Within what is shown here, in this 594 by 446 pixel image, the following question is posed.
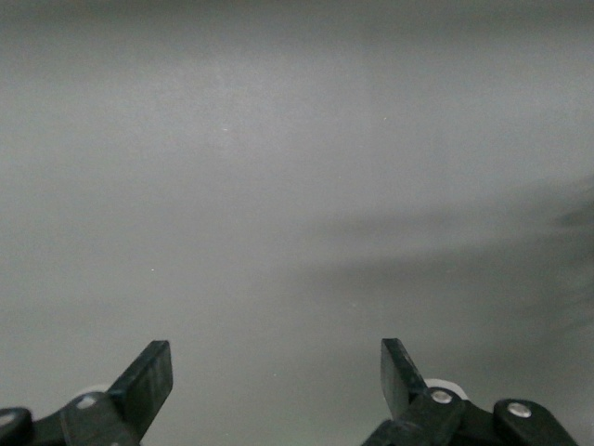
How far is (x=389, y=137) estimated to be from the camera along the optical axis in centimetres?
52.1

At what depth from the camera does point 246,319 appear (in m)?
0.587

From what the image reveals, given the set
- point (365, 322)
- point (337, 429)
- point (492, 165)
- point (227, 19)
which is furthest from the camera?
point (337, 429)

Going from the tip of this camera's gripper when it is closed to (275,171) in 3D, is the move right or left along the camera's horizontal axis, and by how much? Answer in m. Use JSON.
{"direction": "left", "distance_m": 0.026}

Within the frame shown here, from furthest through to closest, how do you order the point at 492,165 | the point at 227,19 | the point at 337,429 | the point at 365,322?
the point at 337,429 > the point at 365,322 > the point at 492,165 > the point at 227,19

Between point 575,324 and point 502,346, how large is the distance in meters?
0.120

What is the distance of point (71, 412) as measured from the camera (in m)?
0.102

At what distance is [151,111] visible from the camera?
20.48 inches

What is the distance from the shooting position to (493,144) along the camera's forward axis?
20.48 inches

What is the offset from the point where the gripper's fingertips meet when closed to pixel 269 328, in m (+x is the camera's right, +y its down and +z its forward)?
(-0.039, 0.104, 0.425)

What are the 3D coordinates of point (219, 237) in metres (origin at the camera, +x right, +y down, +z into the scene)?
(-0.125, 0.016, 0.559)

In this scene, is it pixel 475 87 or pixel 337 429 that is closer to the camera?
pixel 475 87

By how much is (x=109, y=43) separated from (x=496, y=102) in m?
0.553

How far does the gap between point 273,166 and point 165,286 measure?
0.260 m

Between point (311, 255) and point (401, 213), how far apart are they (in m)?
0.152

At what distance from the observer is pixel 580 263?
1.825ft

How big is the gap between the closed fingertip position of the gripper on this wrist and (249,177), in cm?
40.3

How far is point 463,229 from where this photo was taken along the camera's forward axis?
54.8 centimetres

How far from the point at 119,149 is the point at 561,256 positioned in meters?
0.695

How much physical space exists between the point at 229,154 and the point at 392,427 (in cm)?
48.9

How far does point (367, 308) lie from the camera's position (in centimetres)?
57.8

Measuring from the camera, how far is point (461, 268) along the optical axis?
0.561 metres

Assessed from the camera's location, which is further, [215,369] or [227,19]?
[215,369]

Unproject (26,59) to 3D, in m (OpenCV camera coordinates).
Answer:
(-0.389, -0.239, 0.508)

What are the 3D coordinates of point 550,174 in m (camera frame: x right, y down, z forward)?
(0.371, -0.078, 0.528)

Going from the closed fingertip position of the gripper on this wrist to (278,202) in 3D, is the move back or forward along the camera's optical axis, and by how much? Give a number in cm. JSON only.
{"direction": "forward", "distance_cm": 38.0}

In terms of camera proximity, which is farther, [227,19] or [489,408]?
[489,408]
